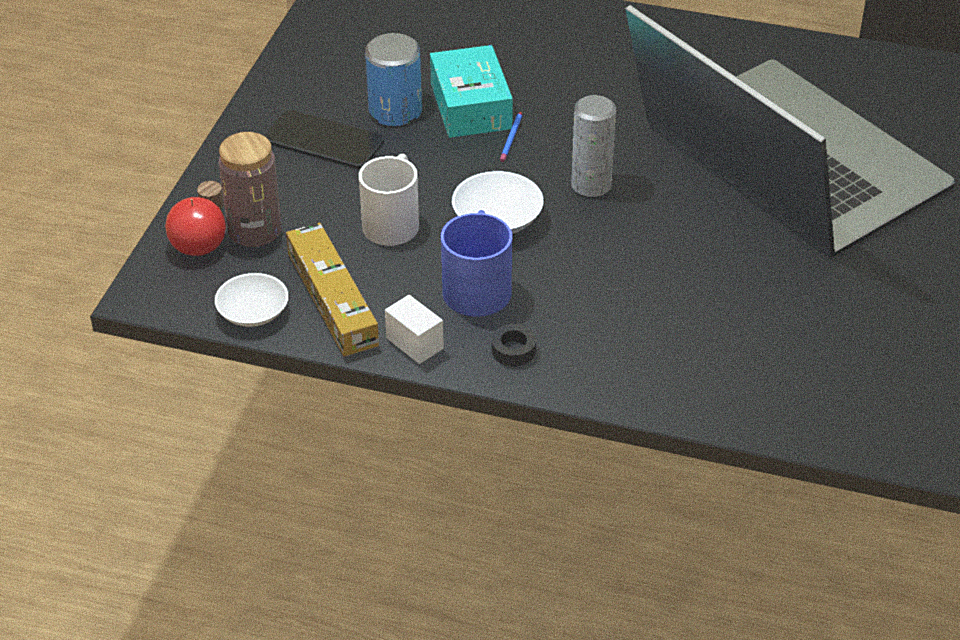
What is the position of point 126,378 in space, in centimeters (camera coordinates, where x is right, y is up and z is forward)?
(-62.0, -10.3, 314.6)

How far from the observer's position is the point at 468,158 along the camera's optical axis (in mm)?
2432

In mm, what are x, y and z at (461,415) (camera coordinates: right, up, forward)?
(-32, -164, 3078)

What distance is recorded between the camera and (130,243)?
340.4 cm

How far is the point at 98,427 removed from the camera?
3062 mm

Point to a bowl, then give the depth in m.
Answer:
(500, 198), 2.360 m

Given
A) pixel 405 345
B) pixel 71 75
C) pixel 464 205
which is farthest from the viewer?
pixel 71 75

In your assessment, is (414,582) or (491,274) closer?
(491,274)

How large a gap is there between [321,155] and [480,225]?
1.049 feet

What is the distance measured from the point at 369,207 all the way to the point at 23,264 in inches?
51.40

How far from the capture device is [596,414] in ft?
6.85

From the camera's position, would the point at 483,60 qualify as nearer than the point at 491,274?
No

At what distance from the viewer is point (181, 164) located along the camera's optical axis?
3575 millimetres

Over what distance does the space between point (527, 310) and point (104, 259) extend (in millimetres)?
1390

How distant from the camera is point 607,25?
2657 millimetres

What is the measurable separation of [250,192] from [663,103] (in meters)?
0.57

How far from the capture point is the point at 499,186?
7.744 ft

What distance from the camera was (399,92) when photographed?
2.44 meters
